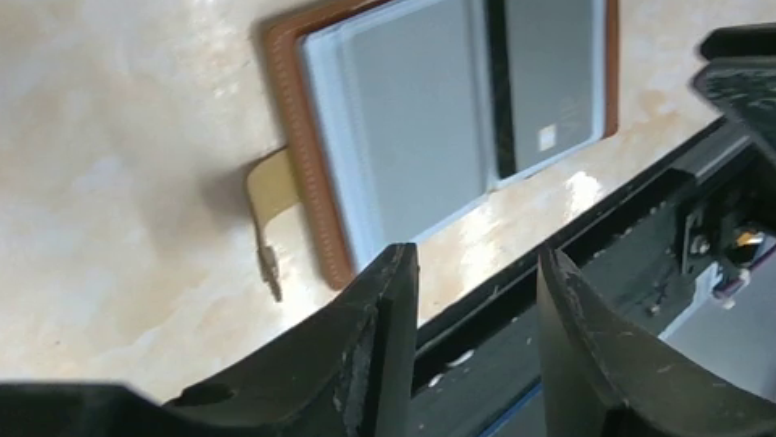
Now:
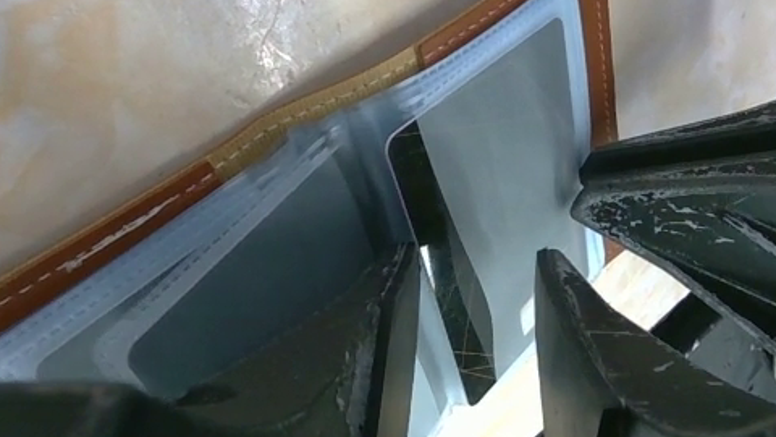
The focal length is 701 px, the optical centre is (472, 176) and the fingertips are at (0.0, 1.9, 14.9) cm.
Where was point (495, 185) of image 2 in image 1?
[531, 31]
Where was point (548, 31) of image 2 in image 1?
out of view
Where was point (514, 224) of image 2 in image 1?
[540, 59]
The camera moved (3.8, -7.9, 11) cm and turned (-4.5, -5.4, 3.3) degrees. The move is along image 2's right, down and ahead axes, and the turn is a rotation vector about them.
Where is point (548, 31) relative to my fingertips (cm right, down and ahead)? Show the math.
Match in image 1: out of view, so can't triangulate
Estimated depth ≈ 15.6 cm
Right of the camera = (x - centre x) × depth / focal length = (548 - 472) × 15.6 / 701 = 1.7 cm
Down from the camera = (y - centre y) × depth / focal length = (31 - 176) × 15.6 / 701 = -3.2 cm
From the fingertips = (right, down, depth) - fingertips = (1.7, -3.2, 15.6) - (0.0, 1.9, 14.9) = (1.7, -5.1, 0.7) cm
Would the fingertips close on that exact spot? no
